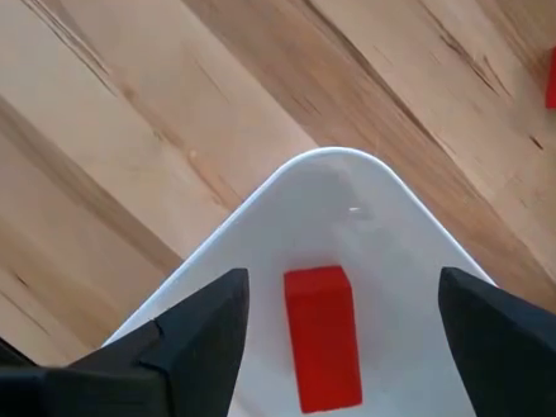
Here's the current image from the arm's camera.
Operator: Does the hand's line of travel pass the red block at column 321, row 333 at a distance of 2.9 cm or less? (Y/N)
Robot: N
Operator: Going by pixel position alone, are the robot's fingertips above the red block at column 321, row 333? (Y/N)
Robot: Y
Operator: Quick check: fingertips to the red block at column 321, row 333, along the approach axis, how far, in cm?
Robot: 5.3 cm
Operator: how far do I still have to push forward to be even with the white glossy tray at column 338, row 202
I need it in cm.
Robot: 10.0 cm
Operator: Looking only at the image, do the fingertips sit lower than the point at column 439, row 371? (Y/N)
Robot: N
